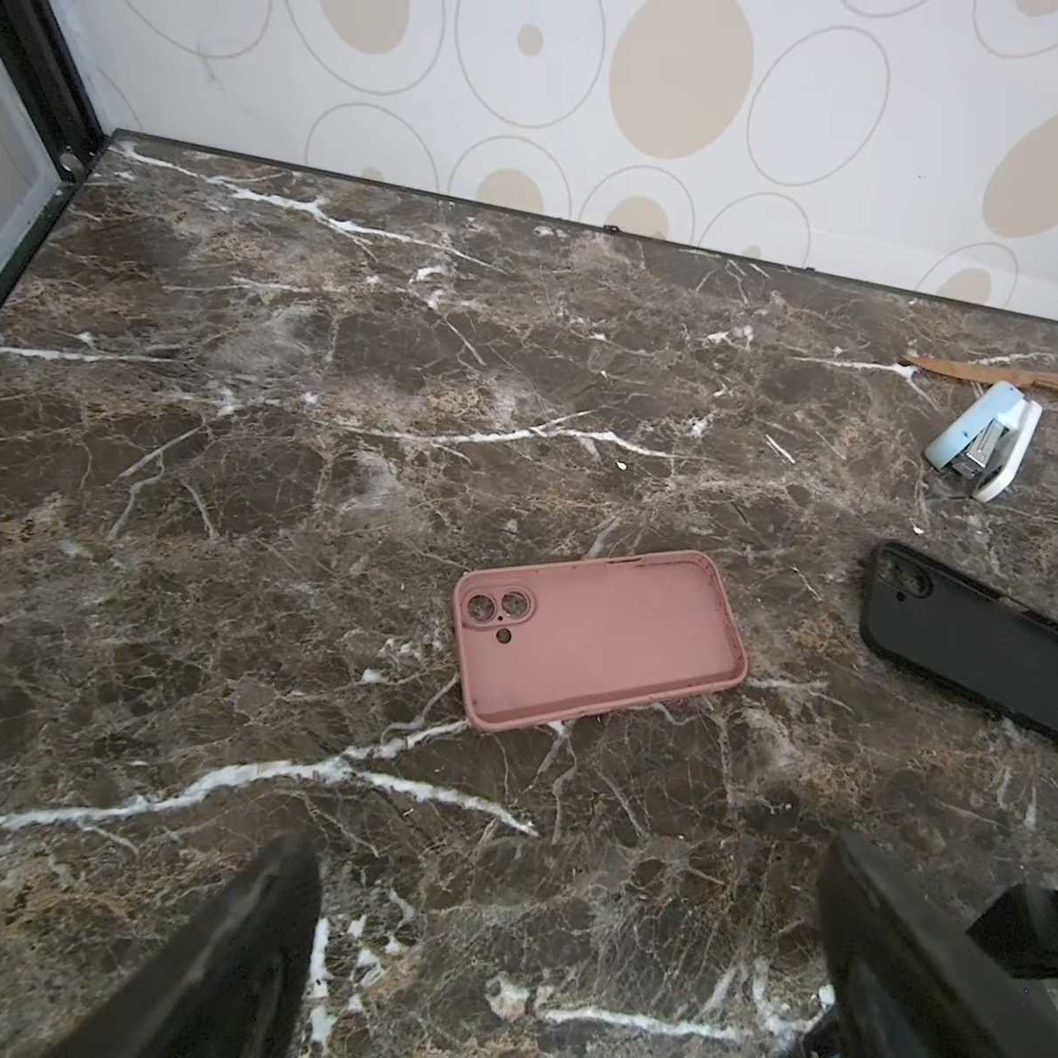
1. If this photo were mirrored side-to-side, on which side of centre would the black case at pixel 978,641 be: right or left? Answer in JSON.
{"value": "left"}
2. What sign is the black case at pixel 978,641's horizontal offset from centre if rightward counts as positive, negative or positive? Answer in JSON.
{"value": "positive"}
